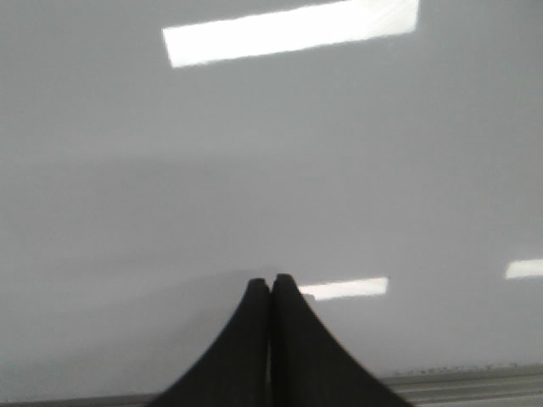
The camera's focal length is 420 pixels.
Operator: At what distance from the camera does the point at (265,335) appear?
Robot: 86 mm
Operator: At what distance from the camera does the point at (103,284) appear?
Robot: 187 mm
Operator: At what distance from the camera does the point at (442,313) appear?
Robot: 186 mm
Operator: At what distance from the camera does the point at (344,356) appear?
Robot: 74 mm
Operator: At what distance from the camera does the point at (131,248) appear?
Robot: 183 mm
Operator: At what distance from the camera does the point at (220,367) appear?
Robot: 72 mm
